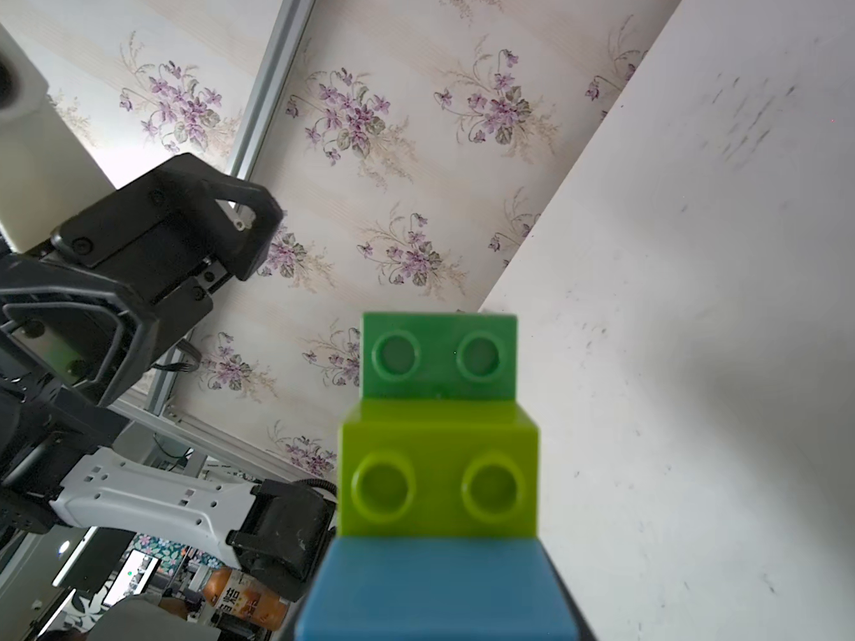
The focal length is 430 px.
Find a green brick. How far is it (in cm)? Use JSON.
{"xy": [457, 463], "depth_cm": 7.4}
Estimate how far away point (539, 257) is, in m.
0.499
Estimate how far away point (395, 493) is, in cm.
7.3
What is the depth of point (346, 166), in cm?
62.7
